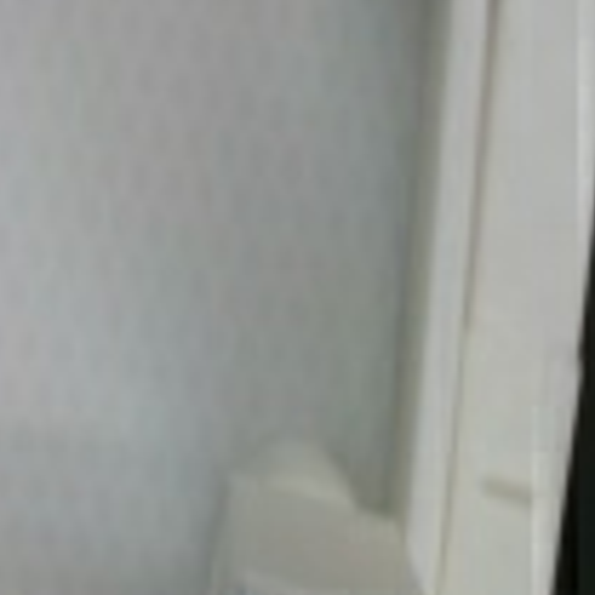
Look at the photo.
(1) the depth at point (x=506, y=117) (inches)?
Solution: Seen from the camera, point (x=506, y=117) lies at a depth of 6.4 in.
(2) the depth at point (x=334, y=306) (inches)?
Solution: Seen from the camera, point (x=334, y=306) lies at a depth of 7.4 in.
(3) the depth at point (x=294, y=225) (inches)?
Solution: Seen from the camera, point (x=294, y=225) lies at a depth of 7.4 in.
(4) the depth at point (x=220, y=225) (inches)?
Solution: Seen from the camera, point (x=220, y=225) lies at a depth of 7.4 in.
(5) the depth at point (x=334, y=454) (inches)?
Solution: Seen from the camera, point (x=334, y=454) lies at a depth of 7.5 in.
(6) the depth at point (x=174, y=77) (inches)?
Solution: Seen from the camera, point (x=174, y=77) lies at a depth of 7.3 in.
